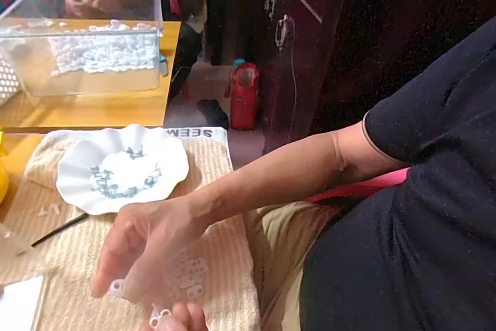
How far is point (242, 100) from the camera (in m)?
1.30
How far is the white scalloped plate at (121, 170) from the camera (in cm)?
46.5
